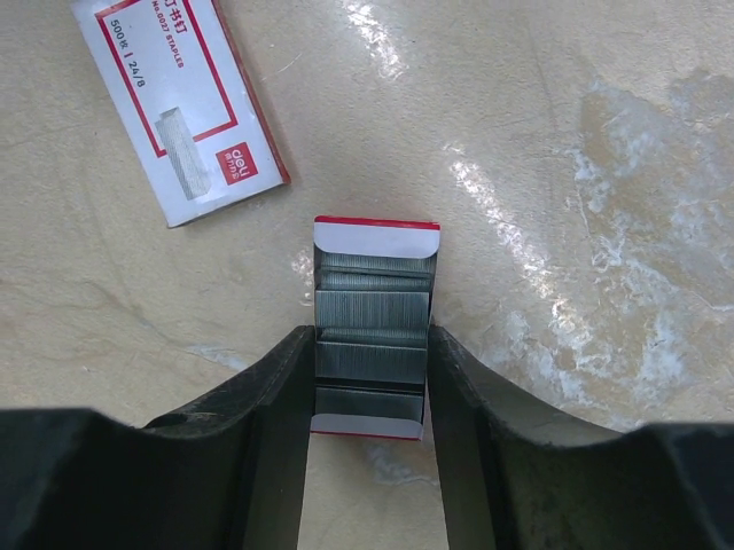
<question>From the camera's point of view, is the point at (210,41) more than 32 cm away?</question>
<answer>Nope</answer>
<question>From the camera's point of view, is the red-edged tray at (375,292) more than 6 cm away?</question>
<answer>Yep</answer>
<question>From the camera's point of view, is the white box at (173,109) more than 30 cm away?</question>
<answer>Nope</answer>
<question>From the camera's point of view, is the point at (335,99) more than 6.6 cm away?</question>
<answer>Yep</answer>
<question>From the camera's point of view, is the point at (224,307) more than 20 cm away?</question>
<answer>Nope</answer>
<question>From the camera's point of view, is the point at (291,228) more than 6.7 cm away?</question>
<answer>Yep</answer>
